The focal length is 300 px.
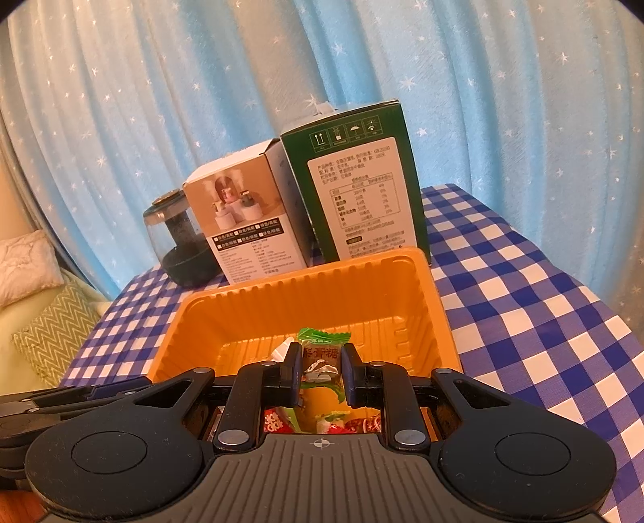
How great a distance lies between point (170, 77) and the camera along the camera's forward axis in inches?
20.84

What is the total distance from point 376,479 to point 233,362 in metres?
0.304

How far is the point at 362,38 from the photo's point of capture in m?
0.439

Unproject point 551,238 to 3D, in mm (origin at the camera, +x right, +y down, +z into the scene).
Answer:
(573, -99, 584)

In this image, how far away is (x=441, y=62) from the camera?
41.3 cm

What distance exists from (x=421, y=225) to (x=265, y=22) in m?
0.456

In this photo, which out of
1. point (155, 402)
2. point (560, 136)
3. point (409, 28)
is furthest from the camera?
point (560, 136)

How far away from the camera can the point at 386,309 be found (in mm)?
301

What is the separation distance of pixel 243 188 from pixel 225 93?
0.407 metres

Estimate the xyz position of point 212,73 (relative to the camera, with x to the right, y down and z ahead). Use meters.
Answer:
(-0.254, -0.481, 0.553)

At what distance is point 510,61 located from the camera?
385 millimetres

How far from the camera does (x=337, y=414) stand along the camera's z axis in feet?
0.760

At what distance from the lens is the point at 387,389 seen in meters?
0.079

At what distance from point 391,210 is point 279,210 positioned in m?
0.156

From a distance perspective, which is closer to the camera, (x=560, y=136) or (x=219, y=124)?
(x=560, y=136)

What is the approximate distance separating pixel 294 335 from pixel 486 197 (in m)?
0.565

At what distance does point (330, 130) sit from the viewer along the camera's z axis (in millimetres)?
269

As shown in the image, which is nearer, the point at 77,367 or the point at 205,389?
the point at 205,389

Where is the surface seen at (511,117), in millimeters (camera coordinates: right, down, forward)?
(392, -331, 463)

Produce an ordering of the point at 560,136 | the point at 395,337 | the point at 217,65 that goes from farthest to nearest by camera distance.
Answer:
the point at 217,65, the point at 560,136, the point at 395,337

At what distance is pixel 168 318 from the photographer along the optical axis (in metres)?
0.453

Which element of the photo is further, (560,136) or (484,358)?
(560,136)

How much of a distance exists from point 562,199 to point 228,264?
724 mm
